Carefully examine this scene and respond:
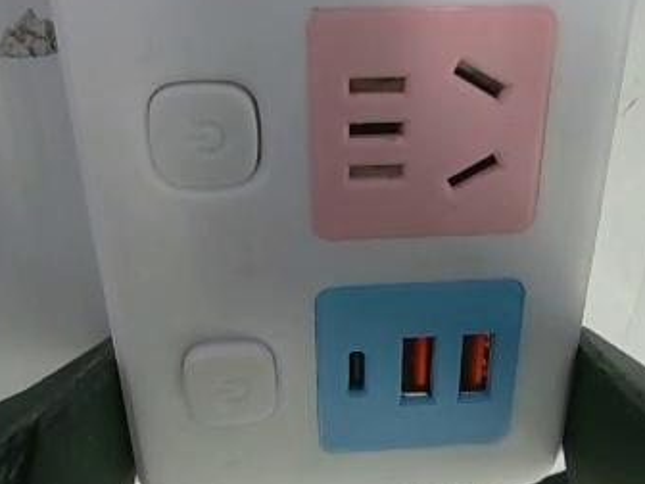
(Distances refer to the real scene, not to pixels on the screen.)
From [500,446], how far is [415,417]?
18 millimetres

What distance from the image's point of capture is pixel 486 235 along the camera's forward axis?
4.43 inches

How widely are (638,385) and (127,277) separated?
78 mm

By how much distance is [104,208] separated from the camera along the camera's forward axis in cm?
10.7

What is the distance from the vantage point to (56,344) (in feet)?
0.481

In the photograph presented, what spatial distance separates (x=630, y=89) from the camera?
187 mm

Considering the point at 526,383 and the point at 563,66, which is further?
the point at 526,383

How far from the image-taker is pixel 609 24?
0.325 feet

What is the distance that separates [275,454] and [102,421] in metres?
0.029

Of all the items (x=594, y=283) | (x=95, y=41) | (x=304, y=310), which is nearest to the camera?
(x=95, y=41)

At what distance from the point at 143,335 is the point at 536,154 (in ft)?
0.213

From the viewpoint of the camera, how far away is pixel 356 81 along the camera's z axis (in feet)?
0.331

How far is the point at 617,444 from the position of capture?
0.111 m

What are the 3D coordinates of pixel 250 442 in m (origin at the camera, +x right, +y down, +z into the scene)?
(-0.012, 0.034, 0.128)

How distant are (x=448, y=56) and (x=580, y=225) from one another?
34 mm

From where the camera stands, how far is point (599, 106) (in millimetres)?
104

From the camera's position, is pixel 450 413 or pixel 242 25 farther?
pixel 450 413

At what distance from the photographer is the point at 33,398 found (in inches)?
4.26

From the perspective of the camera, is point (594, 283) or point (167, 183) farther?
point (594, 283)

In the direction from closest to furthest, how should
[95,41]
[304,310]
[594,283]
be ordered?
[95,41] → [304,310] → [594,283]

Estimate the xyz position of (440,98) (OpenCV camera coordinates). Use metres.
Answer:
(0.016, -0.019, 0.102)

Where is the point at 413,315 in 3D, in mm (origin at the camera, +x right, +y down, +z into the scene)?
(14, 12, 118)
